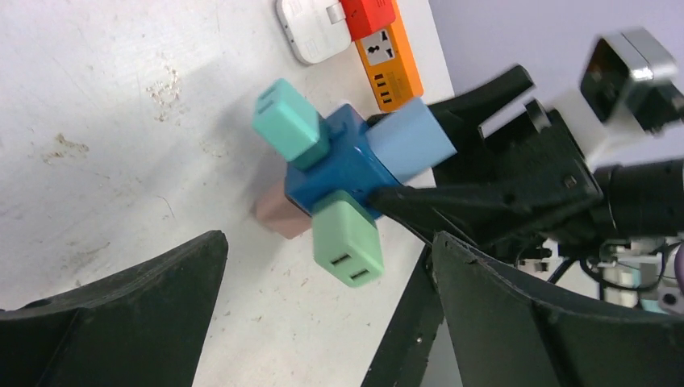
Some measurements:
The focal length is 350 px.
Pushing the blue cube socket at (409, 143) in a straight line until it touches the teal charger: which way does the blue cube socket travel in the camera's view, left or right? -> left
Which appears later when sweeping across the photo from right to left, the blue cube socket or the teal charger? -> the teal charger
